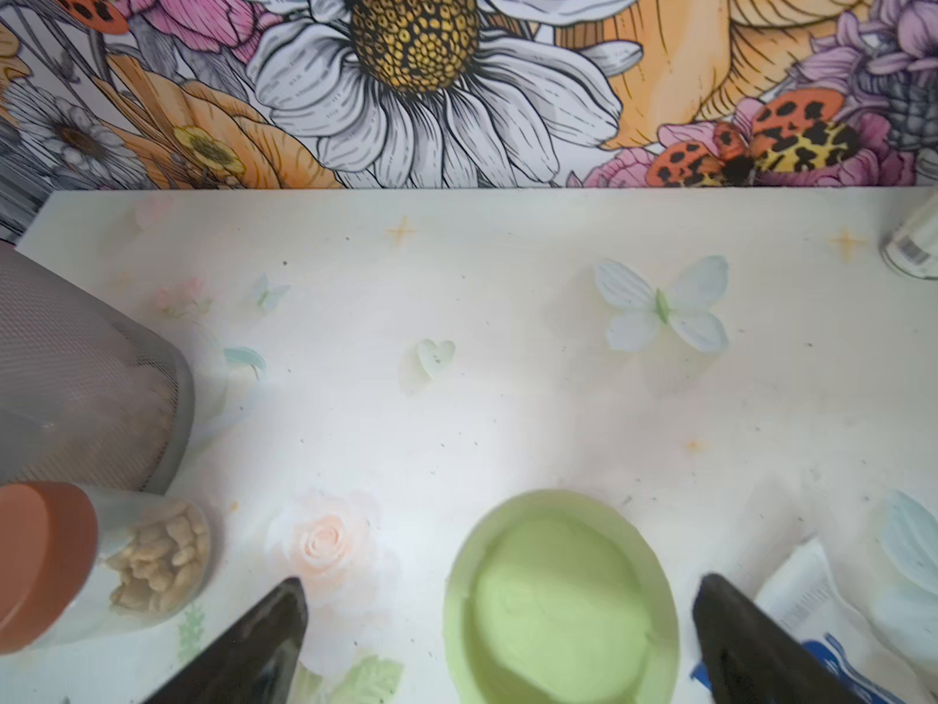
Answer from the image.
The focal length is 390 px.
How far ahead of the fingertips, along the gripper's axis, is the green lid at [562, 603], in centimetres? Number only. 2.9
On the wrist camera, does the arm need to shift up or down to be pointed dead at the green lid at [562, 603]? down
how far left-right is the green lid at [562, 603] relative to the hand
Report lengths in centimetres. right 2.2
